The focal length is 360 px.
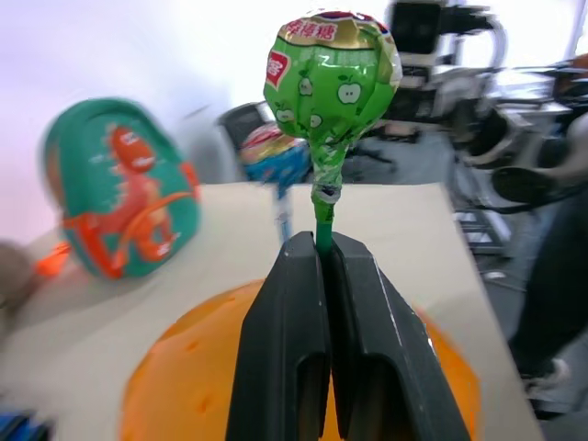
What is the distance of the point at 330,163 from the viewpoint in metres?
0.099

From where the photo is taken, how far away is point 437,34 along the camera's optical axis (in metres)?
0.267

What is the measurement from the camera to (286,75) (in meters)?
0.099

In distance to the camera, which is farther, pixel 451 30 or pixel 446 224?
pixel 446 224

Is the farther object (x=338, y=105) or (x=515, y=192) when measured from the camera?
(x=515, y=192)

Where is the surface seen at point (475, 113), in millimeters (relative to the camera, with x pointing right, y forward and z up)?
(166, 330, 100)

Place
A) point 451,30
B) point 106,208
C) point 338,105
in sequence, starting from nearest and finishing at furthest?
point 338,105 < point 451,30 < point 106,208

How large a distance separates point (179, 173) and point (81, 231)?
0.200 m

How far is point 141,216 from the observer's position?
52.2cm

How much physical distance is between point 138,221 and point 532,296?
34.84 inches

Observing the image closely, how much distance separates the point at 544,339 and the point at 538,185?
71.4 cm

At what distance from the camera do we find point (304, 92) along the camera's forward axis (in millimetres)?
97

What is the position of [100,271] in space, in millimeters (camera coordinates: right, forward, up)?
(-270, 503, -69)

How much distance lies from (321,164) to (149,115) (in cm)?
57.3

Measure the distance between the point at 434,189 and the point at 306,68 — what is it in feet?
2.277

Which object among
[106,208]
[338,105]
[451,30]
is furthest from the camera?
[106,208]

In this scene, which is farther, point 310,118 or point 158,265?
point 158,265

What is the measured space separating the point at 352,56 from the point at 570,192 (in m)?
0.349

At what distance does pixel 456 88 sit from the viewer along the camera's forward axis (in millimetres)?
307

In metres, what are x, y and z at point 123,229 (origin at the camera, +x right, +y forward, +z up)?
(-0.236, 0.500, -0.010)

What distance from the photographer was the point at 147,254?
526 millimetres

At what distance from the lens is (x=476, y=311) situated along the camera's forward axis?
41.3cm

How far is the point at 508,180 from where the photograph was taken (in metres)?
0.359
